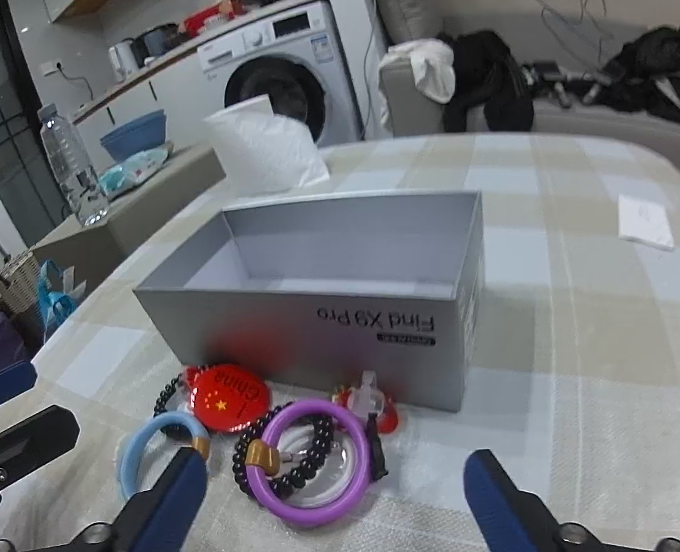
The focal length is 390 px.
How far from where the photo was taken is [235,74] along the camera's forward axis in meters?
1.387

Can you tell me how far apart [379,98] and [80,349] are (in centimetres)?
133.3

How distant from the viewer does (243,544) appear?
12.6cm

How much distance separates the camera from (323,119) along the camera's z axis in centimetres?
139.6

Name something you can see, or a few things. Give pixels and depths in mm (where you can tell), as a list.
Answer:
- empty grey box (263, 320): 173 mm
- purple bracelet (307, 512)
- red badge (229, 399): 183 mm
- light blue bracelet (132, 452)
- white card (646, 220): 253 mm

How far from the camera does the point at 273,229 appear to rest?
10.52 inches

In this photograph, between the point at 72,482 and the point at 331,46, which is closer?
the point at 72,482

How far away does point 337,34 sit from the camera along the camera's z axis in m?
1.284

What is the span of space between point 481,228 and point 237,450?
6.37 inches

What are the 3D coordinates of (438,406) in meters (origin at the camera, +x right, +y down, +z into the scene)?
(0.044, 0.057, 0.161)

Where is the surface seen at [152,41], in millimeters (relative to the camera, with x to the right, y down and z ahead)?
(-920, -1246, 1533)

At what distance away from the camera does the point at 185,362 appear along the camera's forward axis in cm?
23.1

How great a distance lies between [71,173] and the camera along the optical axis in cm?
47.6

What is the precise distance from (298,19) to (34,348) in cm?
149.7

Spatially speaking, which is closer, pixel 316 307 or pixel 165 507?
pixel 165 507

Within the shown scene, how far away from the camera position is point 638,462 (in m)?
0.111

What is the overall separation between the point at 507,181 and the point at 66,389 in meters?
0.446
